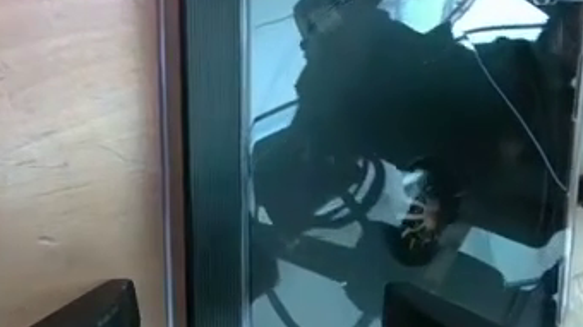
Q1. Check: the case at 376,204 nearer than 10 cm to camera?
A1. no

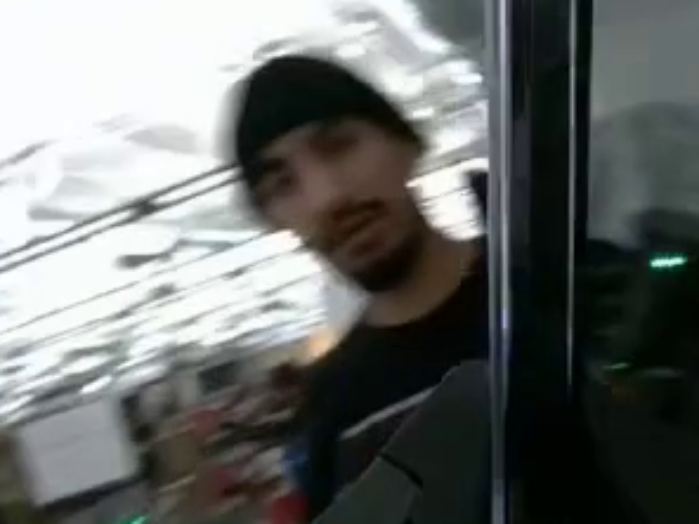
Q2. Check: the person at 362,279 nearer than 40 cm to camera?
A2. no

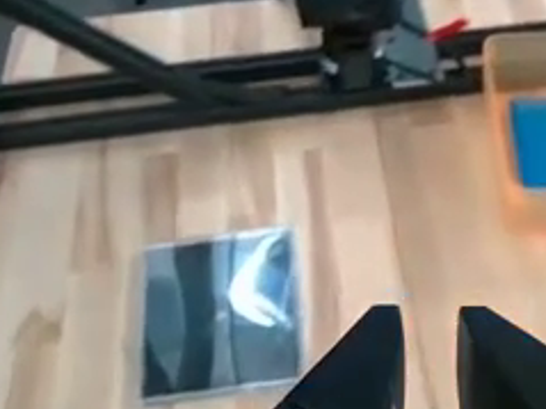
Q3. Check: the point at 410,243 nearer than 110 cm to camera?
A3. yes

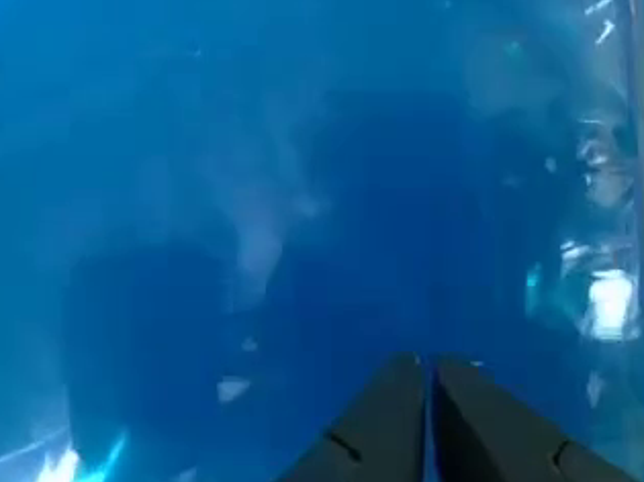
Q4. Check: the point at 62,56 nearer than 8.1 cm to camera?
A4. no

